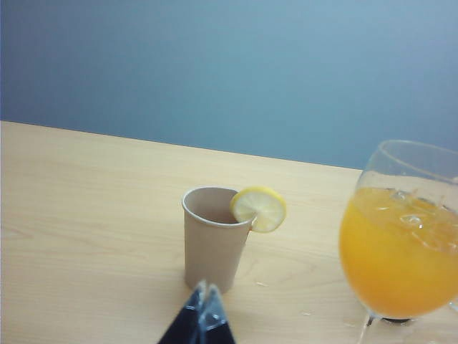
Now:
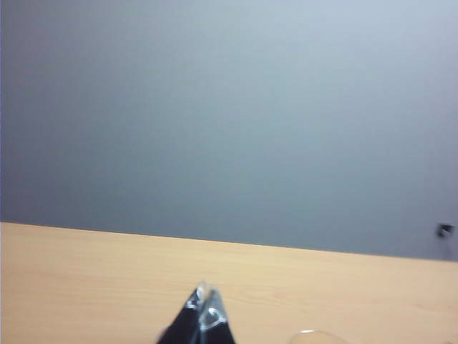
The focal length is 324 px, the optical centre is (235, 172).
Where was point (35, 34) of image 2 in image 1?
out of view
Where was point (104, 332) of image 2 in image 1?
[122, 214]
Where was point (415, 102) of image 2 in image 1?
out of view
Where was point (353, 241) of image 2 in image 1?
hidden
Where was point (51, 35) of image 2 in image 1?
out of view
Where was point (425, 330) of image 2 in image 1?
out of view
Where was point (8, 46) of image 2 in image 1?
out of view
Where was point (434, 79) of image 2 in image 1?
out of view
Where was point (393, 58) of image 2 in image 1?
out of view
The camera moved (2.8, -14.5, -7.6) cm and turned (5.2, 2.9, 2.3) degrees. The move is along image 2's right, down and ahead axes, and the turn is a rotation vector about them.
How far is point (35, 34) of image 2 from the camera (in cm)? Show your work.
Match in image 1: out of view, so can't triangulate
Depth ≈ 154.3 cm
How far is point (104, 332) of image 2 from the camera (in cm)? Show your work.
Match in image 1: (122, 214)
Lens distortion: small
With the camera's turn undone = (122, 214) rotated by (-5.2, -2.9, -2.3) degrees = (104, 251)
Disparity in y = 251 - 332 = -81 px
Pixels from centre = 251 - 172 = 79 px
Depth = (focal length * move down - pixels from centre * move ahead) / disparity = (324 * (-14.5) - 79 * (-7.6)) / (-81) = (-4698 - (-600.4)) / (-81) = -4097.6 / (-81) = 50.6 cm
